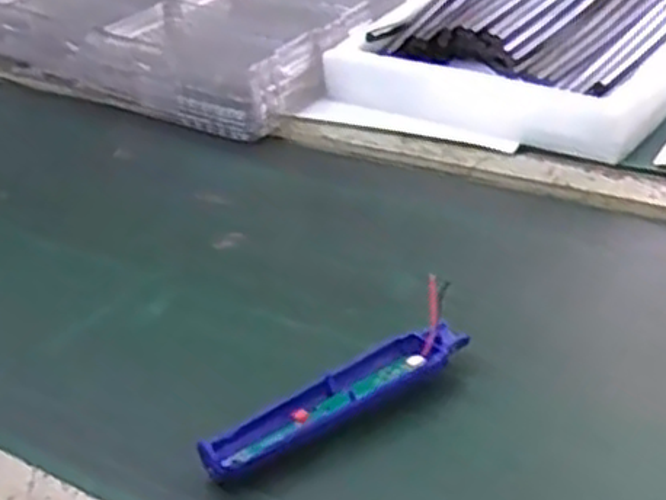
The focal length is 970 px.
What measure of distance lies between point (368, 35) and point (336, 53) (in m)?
0.041

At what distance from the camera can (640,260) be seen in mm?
674

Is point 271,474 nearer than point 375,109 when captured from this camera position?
Yes

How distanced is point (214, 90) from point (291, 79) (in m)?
0.073

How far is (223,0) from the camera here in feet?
3.537

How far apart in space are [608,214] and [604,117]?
96mm

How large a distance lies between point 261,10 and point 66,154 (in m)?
0.387

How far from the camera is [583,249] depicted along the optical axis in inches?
26.53

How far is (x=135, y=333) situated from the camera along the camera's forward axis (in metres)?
0.656

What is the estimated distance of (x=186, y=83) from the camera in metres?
0.882

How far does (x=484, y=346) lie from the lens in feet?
1.908

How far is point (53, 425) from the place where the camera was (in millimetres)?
637

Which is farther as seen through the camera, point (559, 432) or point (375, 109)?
point (375, 109)

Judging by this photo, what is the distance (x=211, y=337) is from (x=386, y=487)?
0.603ft

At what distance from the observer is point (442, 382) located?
0.562 meters

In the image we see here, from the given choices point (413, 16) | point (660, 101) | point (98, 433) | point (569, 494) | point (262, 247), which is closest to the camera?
point (569, 494)

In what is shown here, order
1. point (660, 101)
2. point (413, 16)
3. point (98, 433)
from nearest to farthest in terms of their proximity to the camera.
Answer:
point (98, 433)
point (660, 101)
point (413, 16)

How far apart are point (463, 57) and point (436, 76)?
1.21 inches

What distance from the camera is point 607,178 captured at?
2.480 feet

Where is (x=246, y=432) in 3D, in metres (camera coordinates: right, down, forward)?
(-0.049, 0.103, 0.543)

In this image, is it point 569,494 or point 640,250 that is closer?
point 569,494

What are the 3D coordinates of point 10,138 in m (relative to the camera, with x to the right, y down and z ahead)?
(-0.290, -0.100, 0.864)

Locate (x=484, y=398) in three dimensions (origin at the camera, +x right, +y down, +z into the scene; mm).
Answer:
(85, 84, 547)
